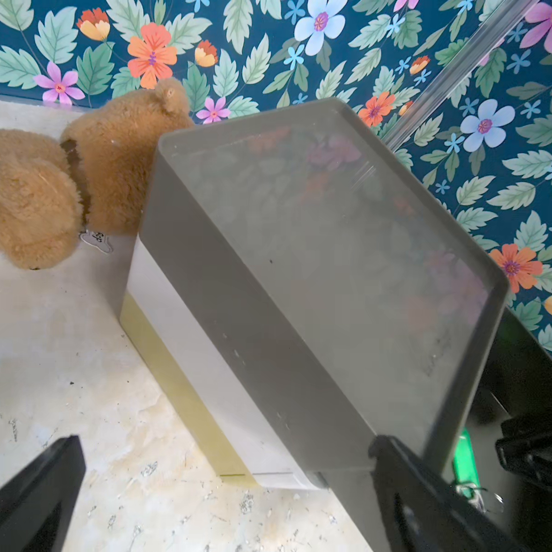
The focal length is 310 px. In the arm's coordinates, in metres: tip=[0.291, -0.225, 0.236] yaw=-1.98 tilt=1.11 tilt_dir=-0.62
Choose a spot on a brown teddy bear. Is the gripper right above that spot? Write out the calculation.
Brown teddy bear: at (21, 186)
Spot straight below the gripper: (132, 484)
Gap right in the image ≈ -0.129 m
Gap up in the image ≈ 0.171 m
Image right, in the arm's axes = (cos(yaw), sin(yaw)) = (cos(-1.98), sin(-1.98)) = (-0.398, -0.917)
Image up, in the arm's axes = (-sin(yaw), cos(yaw)) = (0.917, -0.398)
Move = gap right × image right + gap up × image up = -0.129 × (-0.398, -0.917) + 0.171 × (0.917, -0.398) = (0.208, 0.050) m
Goal = tip + move = (0.291, -0.225) + (0.208, 0.050) = (0.499, -0.175) m
Distance to move = √(0.208² + 0.050²) = 0.214 m
Lined up (within 0.02 m)? 0.214 ≥ 0.02, so no
